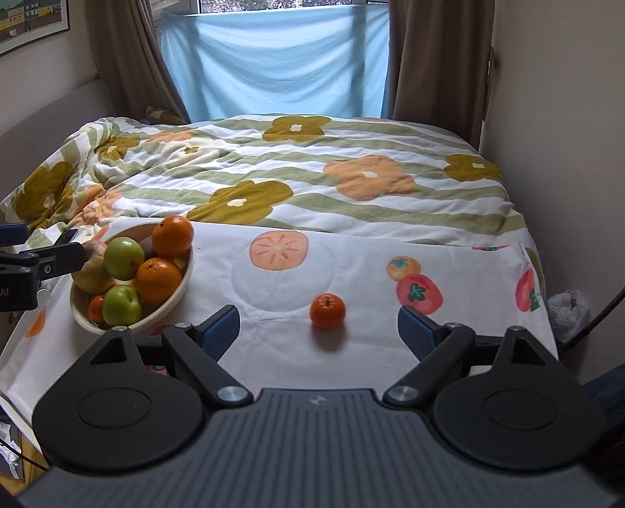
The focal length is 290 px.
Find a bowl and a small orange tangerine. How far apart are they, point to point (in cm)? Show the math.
Bowl: pixel (184, 283), depth ~ 30.5 cm
Small orange tangerine: pixel (327, 311), depth ~ 29.0 cm
Difference in the image plane ~ 16.3 cm
Depth difference = 30.5 - 29.0 = 1.5 cm
Distance = sqrt(difference in the image plane**2 + depth difference**2) = sqrt(16.3**2 + 1.5**2) = 16.4 cm
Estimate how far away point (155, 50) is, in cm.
119.2
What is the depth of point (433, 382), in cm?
6.1
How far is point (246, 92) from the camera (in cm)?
145.4
